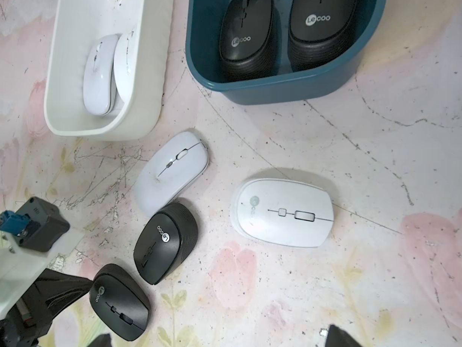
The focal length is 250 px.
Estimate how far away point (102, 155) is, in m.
0.381
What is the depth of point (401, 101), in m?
0.220
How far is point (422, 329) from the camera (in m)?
0.200
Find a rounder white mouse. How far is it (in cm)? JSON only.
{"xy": [282, 211], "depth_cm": 22.8}
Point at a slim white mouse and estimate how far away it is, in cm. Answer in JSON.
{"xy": [173, 172], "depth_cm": 29.0}
